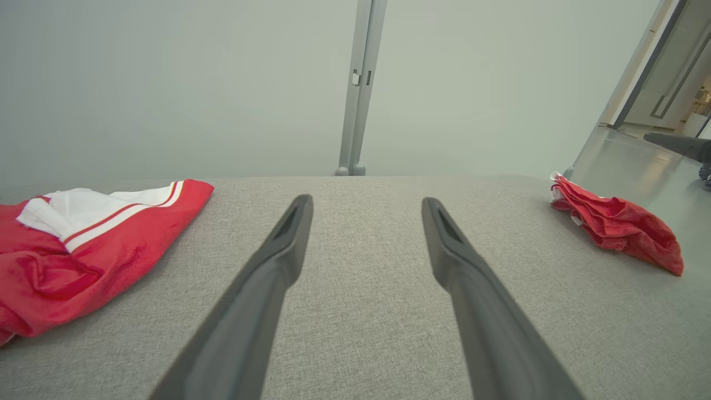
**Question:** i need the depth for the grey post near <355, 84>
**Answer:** 655 mm

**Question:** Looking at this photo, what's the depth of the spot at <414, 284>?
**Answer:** 257 mm

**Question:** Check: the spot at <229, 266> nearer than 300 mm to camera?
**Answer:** Yes

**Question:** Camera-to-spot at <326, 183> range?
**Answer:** 419 mm

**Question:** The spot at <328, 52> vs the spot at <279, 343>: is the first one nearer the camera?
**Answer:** No

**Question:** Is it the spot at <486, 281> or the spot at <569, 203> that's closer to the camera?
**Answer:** The spot at <486, 281>

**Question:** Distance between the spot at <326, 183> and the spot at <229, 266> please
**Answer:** 207 mm

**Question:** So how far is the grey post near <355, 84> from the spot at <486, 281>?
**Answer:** 652 mm

